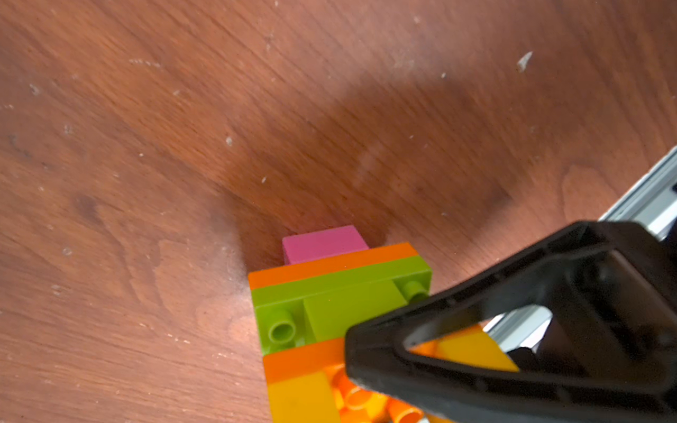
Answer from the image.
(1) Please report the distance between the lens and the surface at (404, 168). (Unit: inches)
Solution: about 6.0 inches
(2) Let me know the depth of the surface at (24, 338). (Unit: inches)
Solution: about 5.3 inches
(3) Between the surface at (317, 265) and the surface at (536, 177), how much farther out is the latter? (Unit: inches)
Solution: about 1.8 inches
